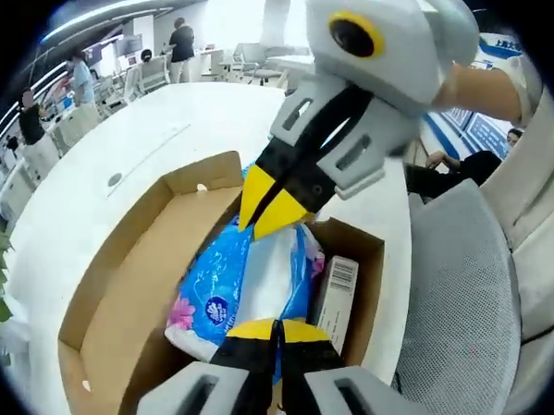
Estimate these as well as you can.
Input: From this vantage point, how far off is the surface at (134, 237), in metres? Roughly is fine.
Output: 0.22 m
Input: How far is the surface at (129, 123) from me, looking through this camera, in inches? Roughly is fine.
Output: 20 in
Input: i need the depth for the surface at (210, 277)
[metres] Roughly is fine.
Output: 0.12 m
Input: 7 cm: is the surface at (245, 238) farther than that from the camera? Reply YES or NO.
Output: YES
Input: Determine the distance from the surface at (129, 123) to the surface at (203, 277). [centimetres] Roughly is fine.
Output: 70 cm
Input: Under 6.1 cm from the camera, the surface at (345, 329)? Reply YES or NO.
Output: NO
